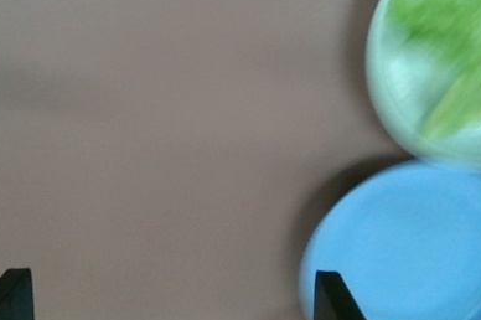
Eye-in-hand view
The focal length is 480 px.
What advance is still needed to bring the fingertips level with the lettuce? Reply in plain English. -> That'd be 212 millimetres.
